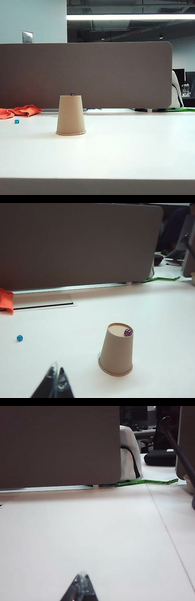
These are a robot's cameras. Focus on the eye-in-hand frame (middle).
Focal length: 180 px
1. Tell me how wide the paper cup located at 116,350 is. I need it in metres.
About 0.06 m.
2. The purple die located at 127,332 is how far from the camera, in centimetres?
About 37 cm.
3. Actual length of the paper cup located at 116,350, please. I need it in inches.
About 4 in.
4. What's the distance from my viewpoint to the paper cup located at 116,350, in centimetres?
About 37 cm.
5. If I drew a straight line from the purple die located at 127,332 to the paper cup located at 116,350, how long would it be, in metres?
About 0.04 m.
